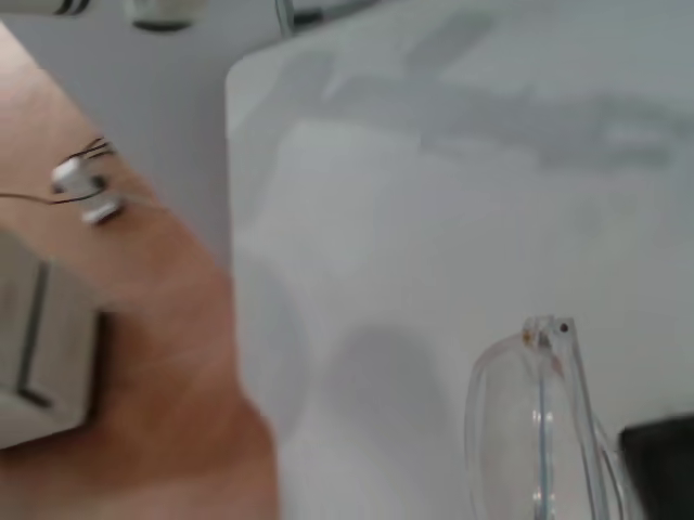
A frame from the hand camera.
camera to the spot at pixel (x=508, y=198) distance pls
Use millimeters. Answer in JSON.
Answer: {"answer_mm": 493}
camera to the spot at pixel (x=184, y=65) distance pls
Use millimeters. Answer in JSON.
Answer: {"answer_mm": 708}
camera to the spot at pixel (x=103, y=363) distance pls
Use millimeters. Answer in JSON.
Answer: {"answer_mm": 1565}
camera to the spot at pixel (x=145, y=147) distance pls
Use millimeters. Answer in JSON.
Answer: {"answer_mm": 790}
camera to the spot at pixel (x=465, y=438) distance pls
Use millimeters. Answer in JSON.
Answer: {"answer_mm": 393}
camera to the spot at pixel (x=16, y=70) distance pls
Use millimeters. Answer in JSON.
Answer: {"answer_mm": 2476}
